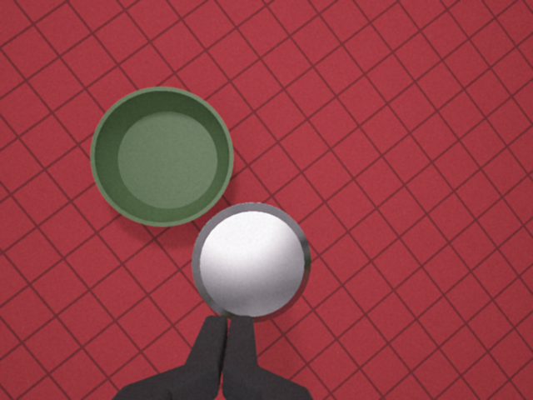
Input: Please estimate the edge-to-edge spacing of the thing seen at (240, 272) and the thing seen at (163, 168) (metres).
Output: 0.008 meters.
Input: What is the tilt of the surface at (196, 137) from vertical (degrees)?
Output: 90°.
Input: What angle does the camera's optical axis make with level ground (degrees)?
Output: 85°.
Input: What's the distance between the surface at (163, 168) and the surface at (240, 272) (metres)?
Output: 0.151 meters.
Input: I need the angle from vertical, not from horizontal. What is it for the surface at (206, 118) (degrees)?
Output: 28°.
